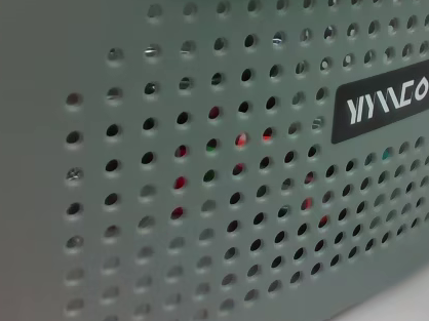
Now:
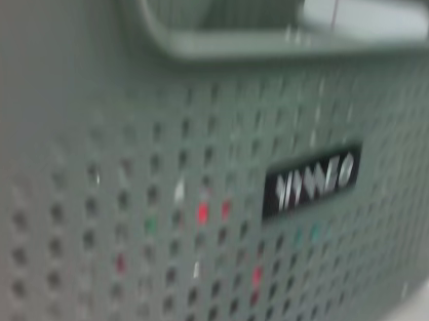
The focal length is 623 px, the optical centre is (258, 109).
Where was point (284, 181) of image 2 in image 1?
[356, 101]
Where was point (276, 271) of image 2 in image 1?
[347, 193]
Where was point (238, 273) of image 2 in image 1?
[307, 194]
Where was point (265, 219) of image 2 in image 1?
[335, 140]
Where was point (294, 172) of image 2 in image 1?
[364, 92]
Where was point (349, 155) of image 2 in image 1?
[424, 74]
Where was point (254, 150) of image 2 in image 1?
[323, 67]
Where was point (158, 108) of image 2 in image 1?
[220, 18]
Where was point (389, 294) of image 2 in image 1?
out of view
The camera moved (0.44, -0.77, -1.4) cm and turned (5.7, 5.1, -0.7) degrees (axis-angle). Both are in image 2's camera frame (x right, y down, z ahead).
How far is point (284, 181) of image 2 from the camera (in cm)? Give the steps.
Match in image 1: (356, 101)
Lens distortion: small
With the camera's turn undone = (356, 101) rotated by (-5.7, -5.1, 0.7) degrees = (300, 164)
Parallax in y = 164 − 181 = -17 px
Pixels from centre = 164 − 109 = 55 px
Depth = (focal length × move down − pixels from centre × move ahead) / parallax = (623 × (-0.77) − 55 × (-1.4)) / (-17) = (-479.71 − (-77)) / (-17) = -402.71 / (-17) = 23.7 cm
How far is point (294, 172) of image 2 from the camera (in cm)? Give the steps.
Match in image 1: (364, 92)
Lens distortion: small
With the camera's turn undone = (364, 92) rotated by (-5.7, -5.1, 0.7) degrees = (308, 155)
Parallax in y = 155 − 172 = -17 px
Pixels from centre = 155 − 109 = 46 px
Depth = (focal length × move down − pixels from centre × move ahead) / parallax = (623 × (-0.77) − 46 × (-1.4)) / (-17) = (-479.71 − (-64.4)) / (-17) = -415.31 / (-17) = 24.4 cm
